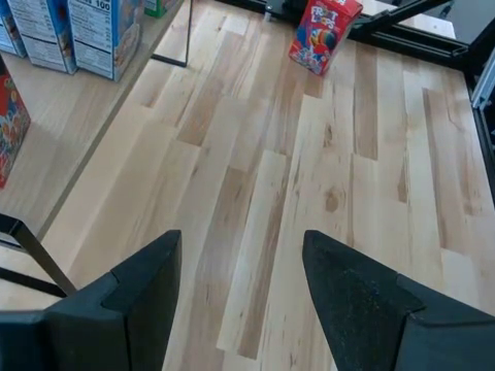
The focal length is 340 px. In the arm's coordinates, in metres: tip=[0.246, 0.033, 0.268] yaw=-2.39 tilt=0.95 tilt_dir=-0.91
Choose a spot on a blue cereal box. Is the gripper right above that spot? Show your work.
Blue cereal box: at (34, 19)
Going straight down, the gripper lands at: (195, 359)
Gap right in the image ≈ -0.153 m
Gap up in the image ≈ 0.224 m
Image right, in the arm's axes = (cos(yaw), sin(yaw)) = (cos(-2.39), sin(-2.39)) = (-0.731, -0.683)
Image up, in the arm's axes = (-sin(yaw), cos(yaw)) = (0.683, -0.731)
Move = gap right * image right + gap up * image up = -0.153 * (-0.731, -0.683) + 0.224 * (0.683, -0.731) = (0.265, -0.059) m
New position = tip + move = (0.246, 0.033) + (0.265, -0.059) = (0.511, -0.026) m
Length of the move = sqrt(0.265^2 + (-0.059)^2) = 0.271 m
Lined up (within 0.02 m)? 0.271 >= 0.02, so no
